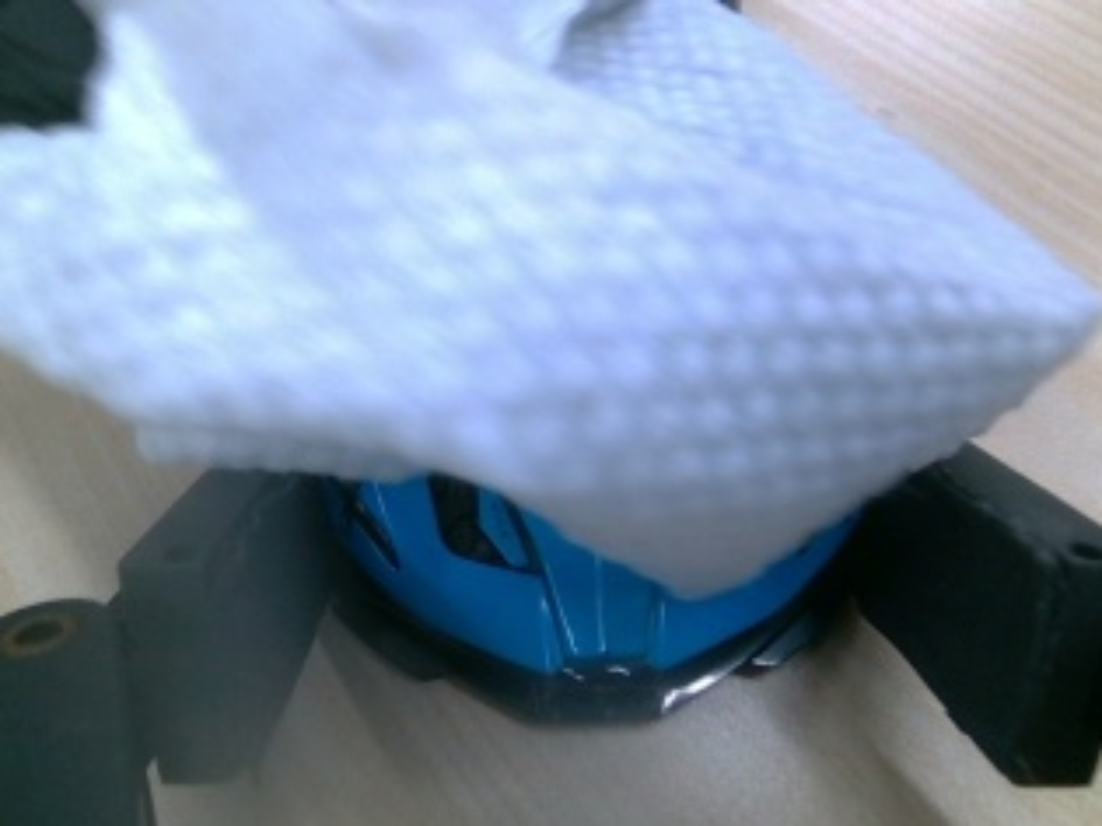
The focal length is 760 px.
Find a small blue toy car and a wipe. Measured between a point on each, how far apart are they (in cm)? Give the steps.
Small blue toy car: at (488, 603), depth ≈ 7.6 cm
Wipe: at (523, 250), depth ≈ 5.4 cm
Difference in the image plane ≈ 3.1 cm
Depth difference = 7.6 − 5.4 = 2.2 cm
Distance = √(difference in the image plane² + depth difference²) = √(3.1² + 2.2²) = 3.8 cm
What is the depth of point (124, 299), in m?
0.06
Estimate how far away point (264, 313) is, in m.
0.06
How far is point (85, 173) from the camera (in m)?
0.06
